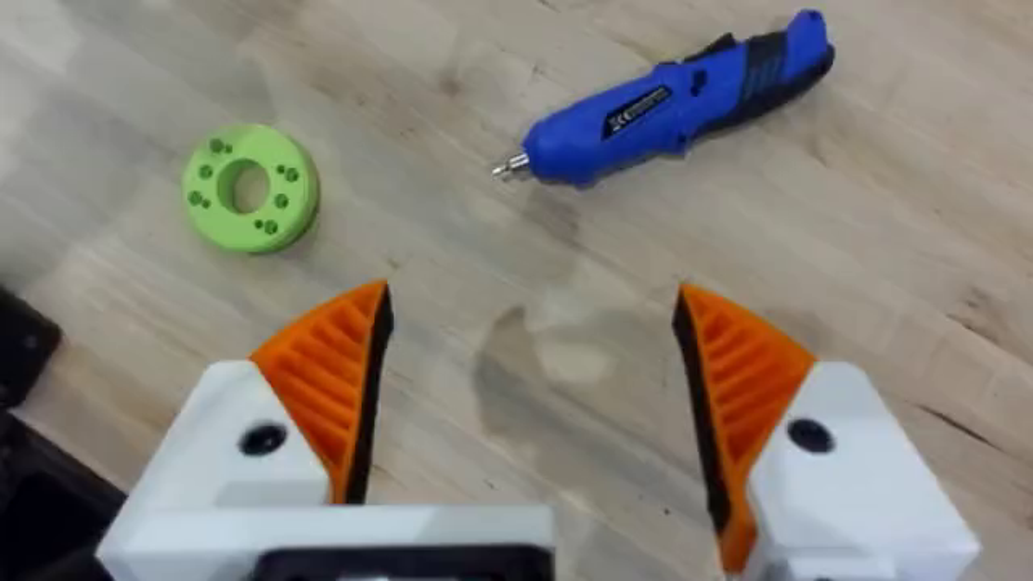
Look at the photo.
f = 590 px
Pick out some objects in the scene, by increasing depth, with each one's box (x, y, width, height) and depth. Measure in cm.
1. blue electric screwdriver: [492, 10, 342, 176]; 36.6 cm
2. black plastic part: [696, 32, 140, 105]; 37.1 cm
3. green plastic ring: [182, 124, 136, 129]; 40.8 cm
4. black plastic part: [0, 289, 61, 119]; 41.6 cm

